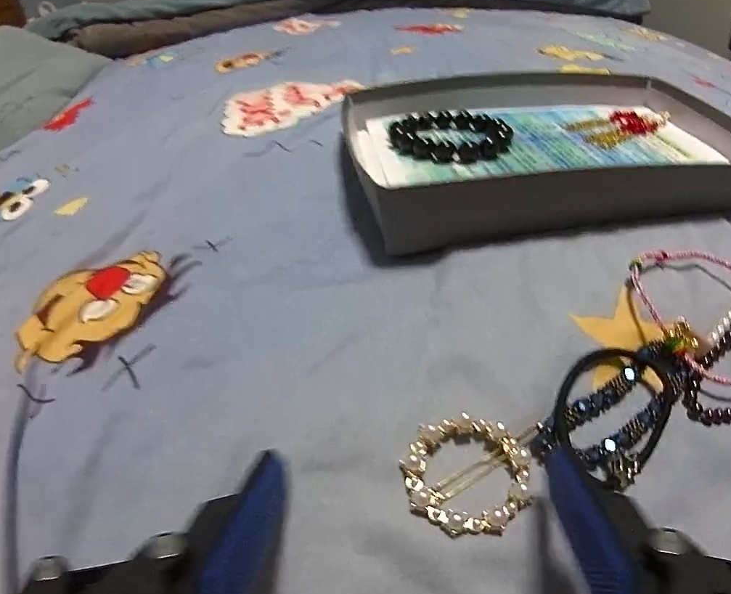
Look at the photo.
i need the depth for the grey shallow box at (599, 207)
In m, please. It may not be in the frame, in which case answer "absent". Answer: about 0.198 meters
At what distance from the camera does pixel (204, 491) appear? In m, please. Answer: about 0.121 meters
What's the z-distance of pixel (120, 526) from the camera? In m, please. Answer: about 0.114 meters
